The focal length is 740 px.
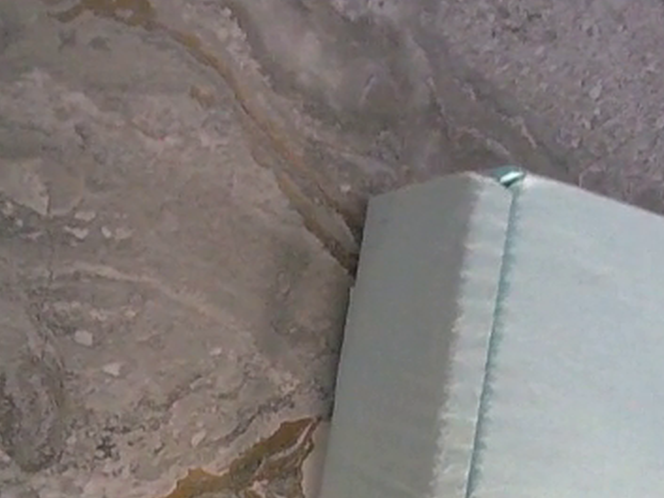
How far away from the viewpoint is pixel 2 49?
0.399 ft

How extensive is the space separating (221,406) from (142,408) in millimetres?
14

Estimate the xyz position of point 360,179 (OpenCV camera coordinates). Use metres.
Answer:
(0.006, -0.013, 0.146)

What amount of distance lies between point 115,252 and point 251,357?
0.030 m

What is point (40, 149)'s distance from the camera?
123 millimetres

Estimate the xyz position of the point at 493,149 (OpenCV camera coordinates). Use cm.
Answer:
(3.5, -2.1, 15.9)

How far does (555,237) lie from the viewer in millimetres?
112

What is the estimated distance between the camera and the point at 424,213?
12.0 centimetres

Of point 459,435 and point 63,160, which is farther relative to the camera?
point 63,160

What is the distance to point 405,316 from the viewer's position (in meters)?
0.119

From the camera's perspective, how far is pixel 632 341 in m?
0.118

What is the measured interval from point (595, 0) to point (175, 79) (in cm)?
10.0

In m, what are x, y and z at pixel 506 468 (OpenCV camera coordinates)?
(0.026, 0.033, 0.107)

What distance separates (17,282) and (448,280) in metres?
0.067

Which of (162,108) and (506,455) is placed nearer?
(506,455)

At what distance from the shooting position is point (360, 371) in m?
0.131

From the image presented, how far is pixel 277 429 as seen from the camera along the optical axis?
0.449 feet

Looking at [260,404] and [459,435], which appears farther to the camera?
[260,404]

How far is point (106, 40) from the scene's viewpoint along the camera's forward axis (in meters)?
0.128

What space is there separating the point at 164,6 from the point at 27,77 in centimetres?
2.6
